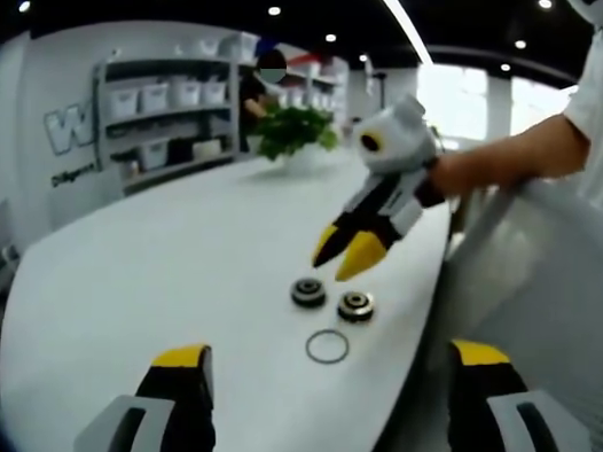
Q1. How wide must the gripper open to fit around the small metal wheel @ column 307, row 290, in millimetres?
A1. That'd be about 41 mm.

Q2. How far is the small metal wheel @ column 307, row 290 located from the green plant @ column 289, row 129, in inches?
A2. They're about 28.6 in apart.

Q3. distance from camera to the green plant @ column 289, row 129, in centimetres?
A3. It's roughly 84.1 cm from the lens.

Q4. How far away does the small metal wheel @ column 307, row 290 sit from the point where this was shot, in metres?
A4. Looks like 0.286 m.

